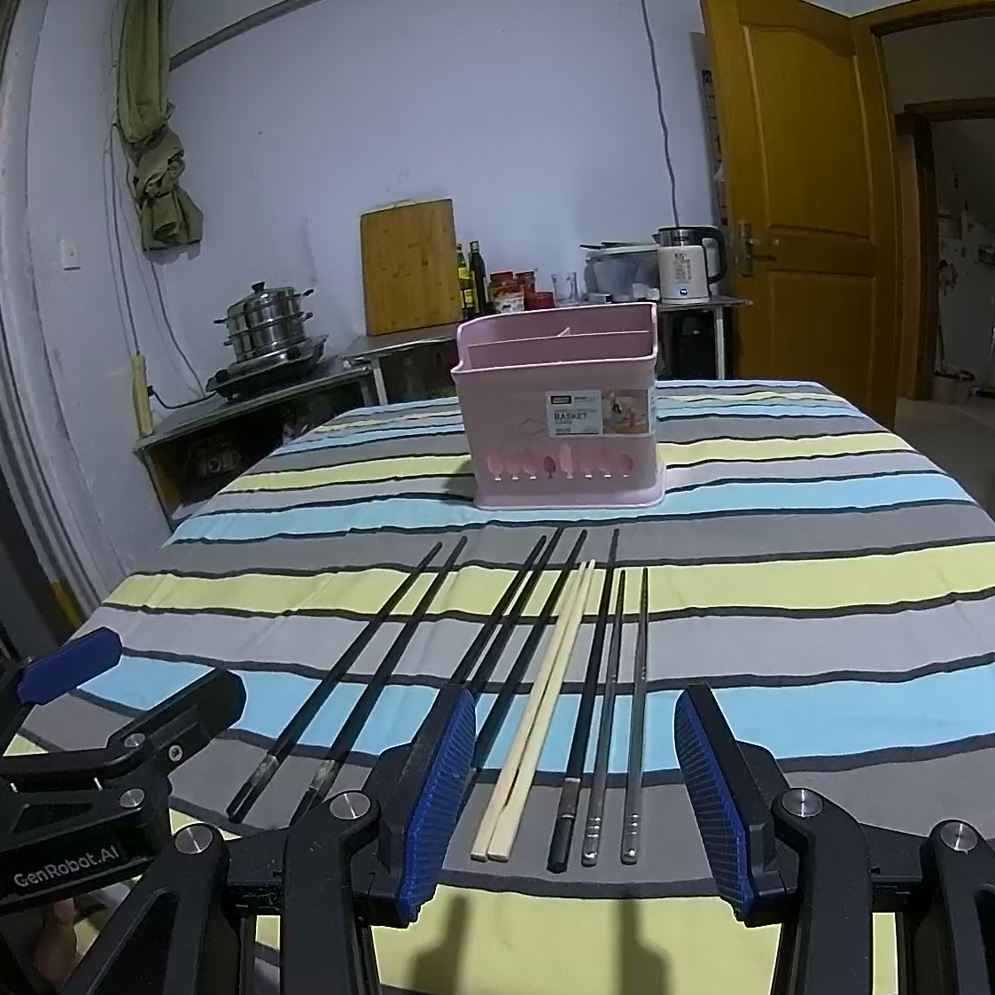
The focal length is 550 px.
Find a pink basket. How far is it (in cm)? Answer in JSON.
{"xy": [552, 386], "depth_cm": 36.0}
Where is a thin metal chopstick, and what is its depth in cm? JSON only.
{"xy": [246, 795], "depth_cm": 20.1}
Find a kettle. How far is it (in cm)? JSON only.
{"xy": [685, 275], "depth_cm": 138.6}
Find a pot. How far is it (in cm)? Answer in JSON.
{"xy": [266, 322], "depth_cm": 125.1}
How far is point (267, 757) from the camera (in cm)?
22.0
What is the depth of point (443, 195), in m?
1.474
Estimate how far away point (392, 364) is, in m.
1.522
